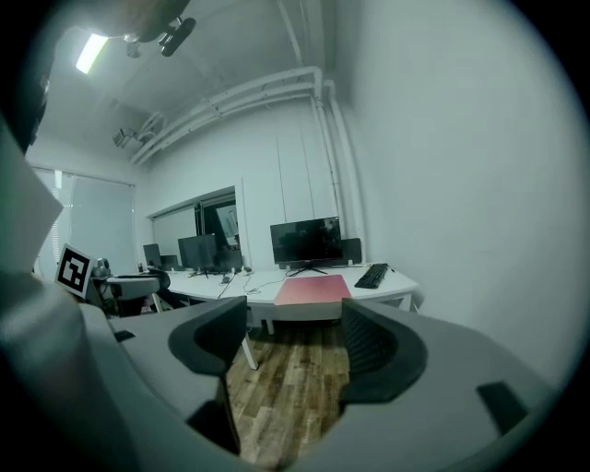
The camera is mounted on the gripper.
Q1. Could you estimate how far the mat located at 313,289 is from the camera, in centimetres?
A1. 86.9

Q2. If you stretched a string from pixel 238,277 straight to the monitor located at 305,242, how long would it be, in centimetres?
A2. 76.5

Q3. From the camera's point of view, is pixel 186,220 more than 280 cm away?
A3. No

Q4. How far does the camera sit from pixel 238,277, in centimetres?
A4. 132.7

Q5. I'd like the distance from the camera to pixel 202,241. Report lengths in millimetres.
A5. 1381

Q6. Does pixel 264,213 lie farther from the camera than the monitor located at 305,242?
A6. Yes

